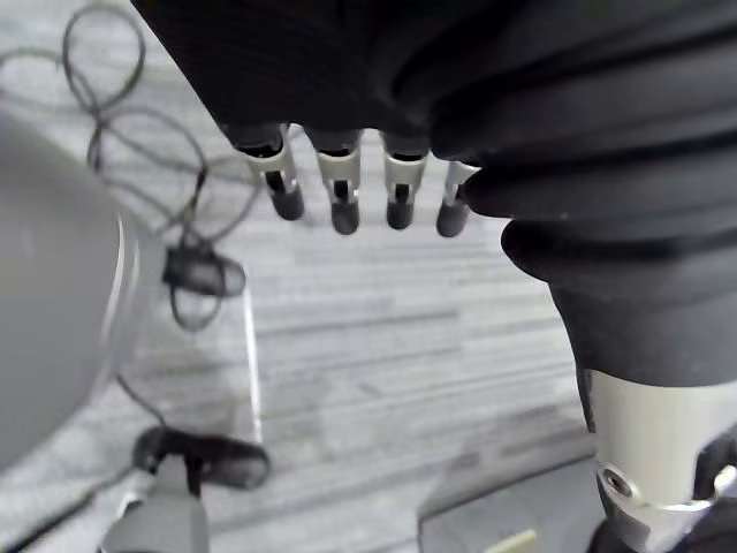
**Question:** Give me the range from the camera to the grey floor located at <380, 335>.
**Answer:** Close to 65.9cm.

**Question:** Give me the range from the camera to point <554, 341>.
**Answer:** Close to 80.7cm.

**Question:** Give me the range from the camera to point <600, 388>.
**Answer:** Close to 8.5cm.

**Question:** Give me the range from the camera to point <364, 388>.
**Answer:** Close to 64.8cm.

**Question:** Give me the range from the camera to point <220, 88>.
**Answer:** Close to 8.0cm.

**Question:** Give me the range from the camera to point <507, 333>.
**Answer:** Close to 76.1cm.

